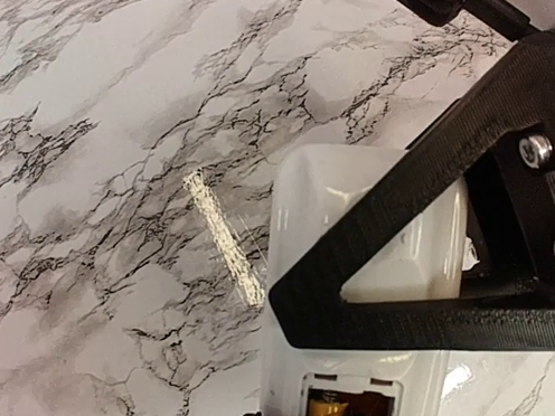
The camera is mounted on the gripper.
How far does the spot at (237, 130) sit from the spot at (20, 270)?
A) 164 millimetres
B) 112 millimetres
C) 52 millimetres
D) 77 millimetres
A)

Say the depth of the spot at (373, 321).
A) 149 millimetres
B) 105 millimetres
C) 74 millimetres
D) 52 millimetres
C)

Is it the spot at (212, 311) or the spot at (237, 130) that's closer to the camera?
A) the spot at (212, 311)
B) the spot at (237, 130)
A)

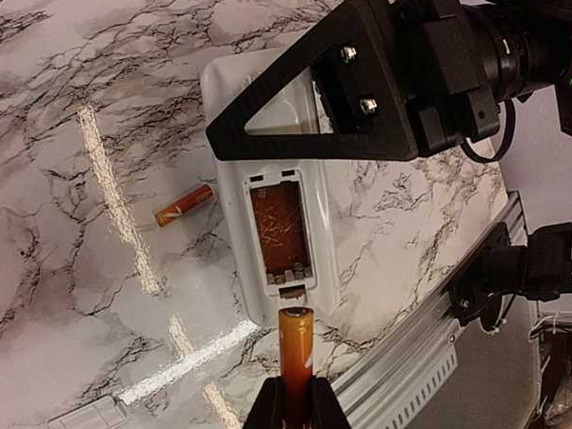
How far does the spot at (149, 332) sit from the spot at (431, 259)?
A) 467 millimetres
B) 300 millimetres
B)

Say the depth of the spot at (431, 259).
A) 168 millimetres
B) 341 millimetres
B)

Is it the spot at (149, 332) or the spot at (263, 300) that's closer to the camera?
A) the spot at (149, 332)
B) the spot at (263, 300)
B)

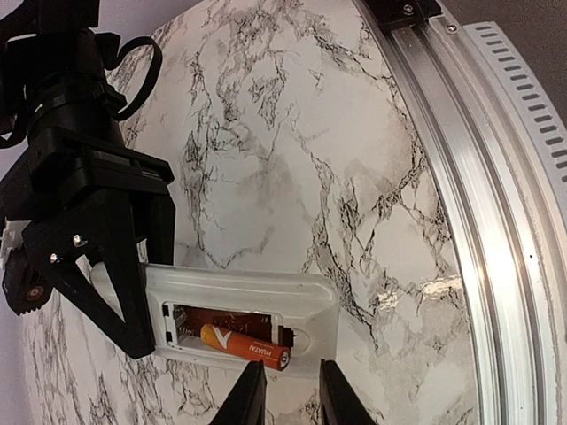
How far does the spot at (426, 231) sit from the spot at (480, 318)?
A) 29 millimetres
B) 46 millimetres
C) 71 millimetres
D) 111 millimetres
C)

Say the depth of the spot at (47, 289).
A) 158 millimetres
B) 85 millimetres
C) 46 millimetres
A)

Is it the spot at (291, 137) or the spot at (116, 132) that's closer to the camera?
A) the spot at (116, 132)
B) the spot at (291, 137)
A)

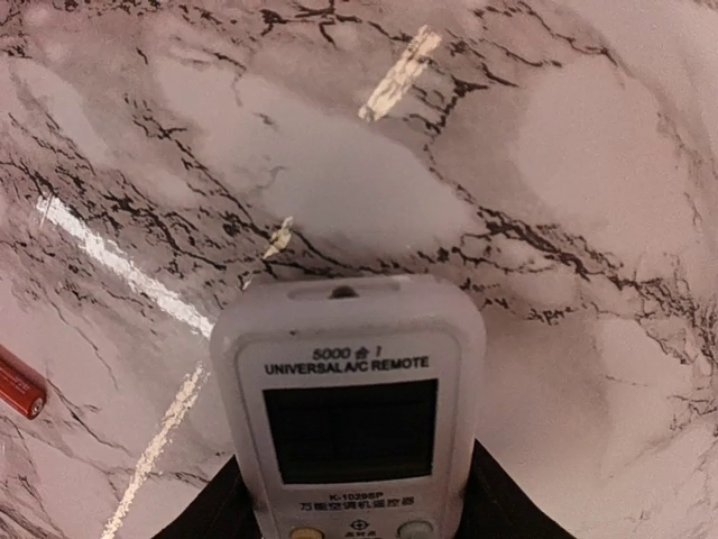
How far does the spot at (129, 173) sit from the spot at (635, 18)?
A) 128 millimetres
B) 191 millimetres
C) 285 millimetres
A)

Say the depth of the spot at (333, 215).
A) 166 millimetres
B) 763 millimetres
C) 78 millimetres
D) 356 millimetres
C)

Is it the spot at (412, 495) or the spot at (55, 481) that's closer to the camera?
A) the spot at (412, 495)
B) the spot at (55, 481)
A)

